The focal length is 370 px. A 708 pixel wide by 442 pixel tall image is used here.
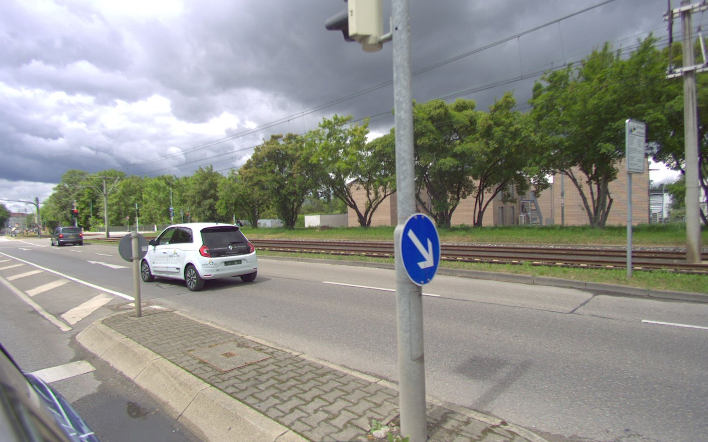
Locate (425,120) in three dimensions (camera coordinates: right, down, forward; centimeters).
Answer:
(45, -56, 214)

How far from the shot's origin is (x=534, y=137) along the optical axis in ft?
57.7

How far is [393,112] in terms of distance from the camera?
2149 mm

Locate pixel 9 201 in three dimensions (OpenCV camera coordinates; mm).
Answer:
(-47567, -2492, 51587)

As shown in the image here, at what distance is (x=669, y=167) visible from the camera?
51.7ft

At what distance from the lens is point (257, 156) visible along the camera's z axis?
101 ft

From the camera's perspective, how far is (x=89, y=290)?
8.93 metres

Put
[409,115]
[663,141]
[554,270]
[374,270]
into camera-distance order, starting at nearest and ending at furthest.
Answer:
1. [409,115]
2. [554,270]
3. [374,270]
4. [663,141]

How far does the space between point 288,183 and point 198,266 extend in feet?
75.2

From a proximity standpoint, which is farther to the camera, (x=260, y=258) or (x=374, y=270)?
(x=374, y=270)

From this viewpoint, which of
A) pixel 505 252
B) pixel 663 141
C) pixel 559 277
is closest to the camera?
pixel 559 277

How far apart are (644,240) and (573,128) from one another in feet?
18.5

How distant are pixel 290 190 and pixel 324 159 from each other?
389 cm

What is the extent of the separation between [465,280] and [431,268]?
1.57m

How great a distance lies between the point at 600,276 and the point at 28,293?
1275 cm

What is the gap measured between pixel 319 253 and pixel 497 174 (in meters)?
14.1

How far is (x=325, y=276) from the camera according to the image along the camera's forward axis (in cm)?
1003

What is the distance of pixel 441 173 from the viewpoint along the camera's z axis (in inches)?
851

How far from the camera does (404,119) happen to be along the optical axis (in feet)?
6.91

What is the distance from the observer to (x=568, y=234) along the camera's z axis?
55.9 ft

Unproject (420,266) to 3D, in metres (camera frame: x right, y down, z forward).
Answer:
(2.00, 1.27, 10.23)

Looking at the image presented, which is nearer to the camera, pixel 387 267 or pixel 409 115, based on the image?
pixel 409 115

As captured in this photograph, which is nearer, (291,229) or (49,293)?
(49,293)
